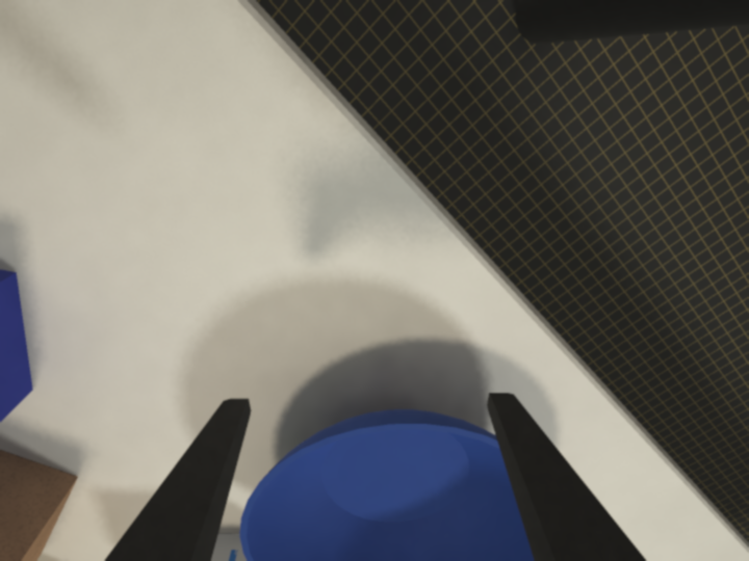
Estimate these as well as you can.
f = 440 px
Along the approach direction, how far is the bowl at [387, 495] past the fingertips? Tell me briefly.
Looks like 0.06 m.

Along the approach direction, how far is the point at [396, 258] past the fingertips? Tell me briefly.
Looks like 0.06 m.

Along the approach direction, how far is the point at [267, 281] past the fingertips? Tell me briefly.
Looks like 0.06 m.

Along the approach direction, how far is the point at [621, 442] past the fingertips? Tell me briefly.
Looks like 0.06 m.

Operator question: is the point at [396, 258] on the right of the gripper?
yes

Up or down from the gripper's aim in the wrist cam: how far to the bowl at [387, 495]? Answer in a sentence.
Nudge it 0.12 m down.

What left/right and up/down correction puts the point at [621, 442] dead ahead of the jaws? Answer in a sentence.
Shift 0.13 m right and 0.09 m down.

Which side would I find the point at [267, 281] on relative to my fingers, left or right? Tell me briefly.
Left.

